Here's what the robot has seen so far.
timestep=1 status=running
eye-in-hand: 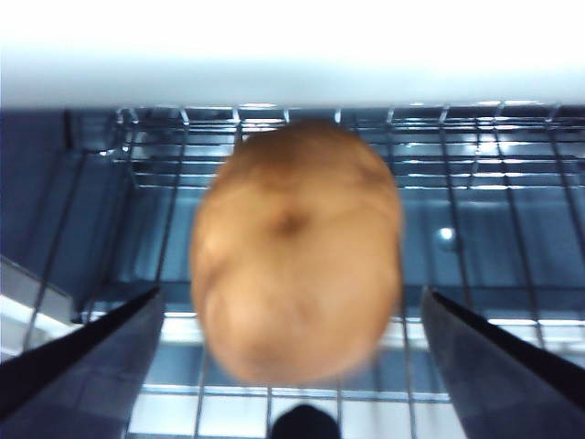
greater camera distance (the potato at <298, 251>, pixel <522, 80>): The potato at <298, 251>.
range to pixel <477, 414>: 102 millimetres.
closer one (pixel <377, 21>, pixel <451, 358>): Pixel <377, 21>.
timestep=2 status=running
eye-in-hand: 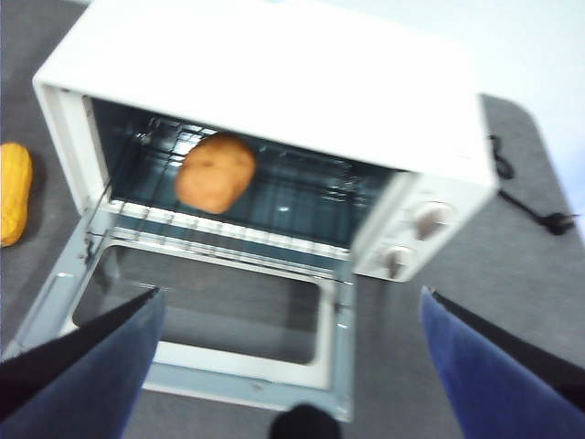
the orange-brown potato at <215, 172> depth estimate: 364 millimetres.
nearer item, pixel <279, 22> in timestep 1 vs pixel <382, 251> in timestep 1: Pixel <279, 22> in timestep 1.
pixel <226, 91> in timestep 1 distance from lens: 83 millimetres.
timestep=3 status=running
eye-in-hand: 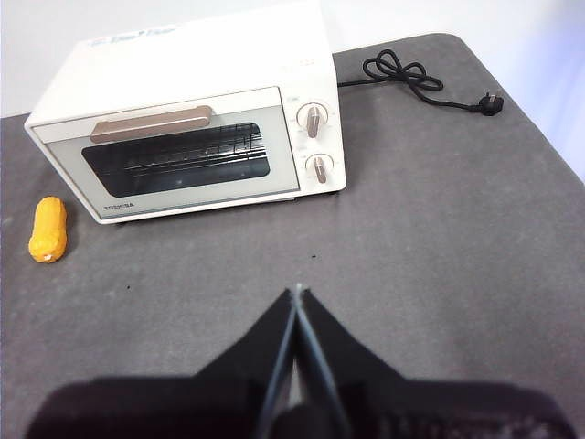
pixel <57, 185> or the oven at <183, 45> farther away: Pixel <57, 185>.
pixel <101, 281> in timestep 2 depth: 423 millimetres.
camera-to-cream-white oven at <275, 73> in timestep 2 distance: 351 millimetres.
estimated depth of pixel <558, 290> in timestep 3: 458 millimetres.
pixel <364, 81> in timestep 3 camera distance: 774 millimetres.
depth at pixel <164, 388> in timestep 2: 348 millimetres.
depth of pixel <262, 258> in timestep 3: 546 millimetres.
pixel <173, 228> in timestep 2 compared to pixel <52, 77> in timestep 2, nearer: Pixel <52, 77> in timestep 2.
